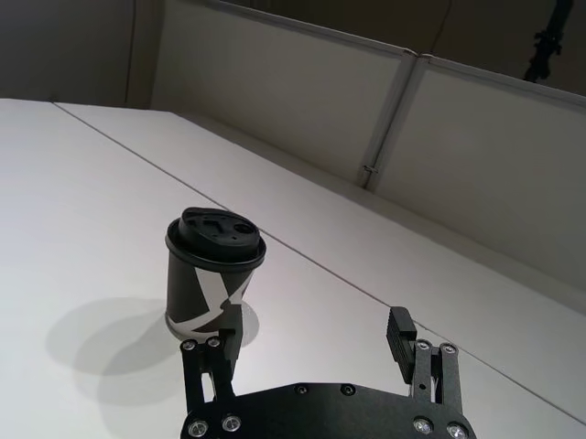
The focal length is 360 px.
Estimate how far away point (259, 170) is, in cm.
78.5
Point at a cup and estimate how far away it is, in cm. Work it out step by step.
Position in the image: (216, 247)
Opposite edges: (168, 274), (252, 274)
Apparent size = 252 - 168 = 84 px
Actual size: about 6.7 cm
Depth = focal length * actual size / apparent size = 360 * 6.7 / 84 = 28.7 cm
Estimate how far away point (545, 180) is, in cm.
71.1
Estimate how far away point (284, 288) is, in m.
0.44
